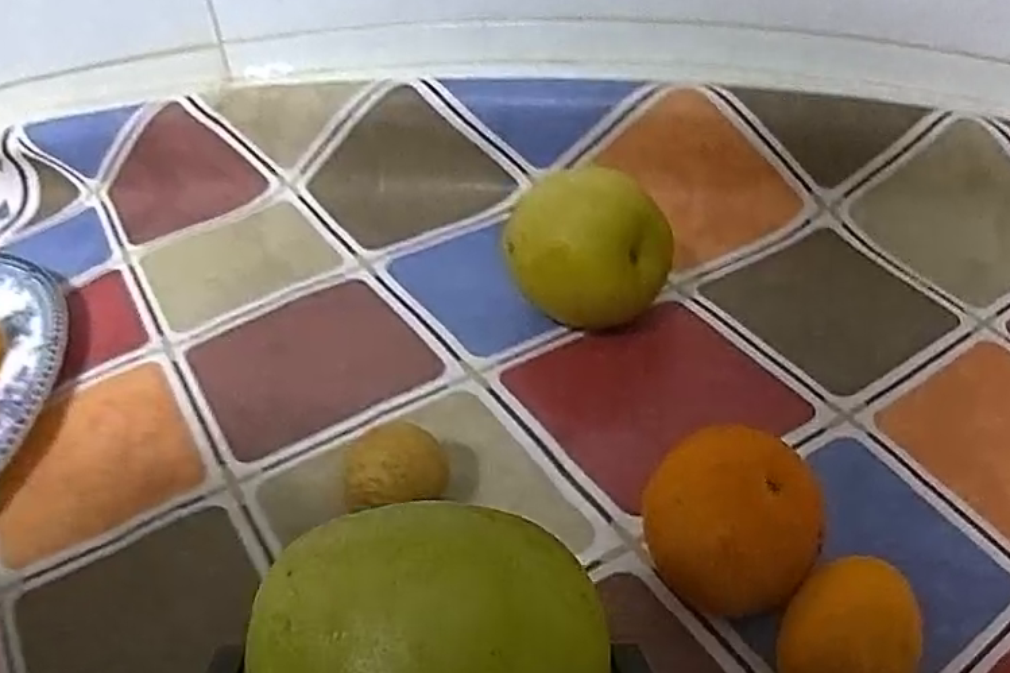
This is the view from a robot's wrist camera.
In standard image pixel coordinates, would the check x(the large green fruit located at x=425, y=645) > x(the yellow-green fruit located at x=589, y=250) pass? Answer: no
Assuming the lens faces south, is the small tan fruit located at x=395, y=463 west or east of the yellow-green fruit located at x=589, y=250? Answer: east
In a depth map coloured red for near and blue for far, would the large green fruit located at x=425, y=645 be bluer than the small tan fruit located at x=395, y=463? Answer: no
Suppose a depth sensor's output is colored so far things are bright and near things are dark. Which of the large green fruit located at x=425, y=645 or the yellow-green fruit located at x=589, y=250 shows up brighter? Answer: the yellow-green fruit
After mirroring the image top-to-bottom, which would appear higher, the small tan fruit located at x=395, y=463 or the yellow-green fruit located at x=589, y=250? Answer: the small tan fruit
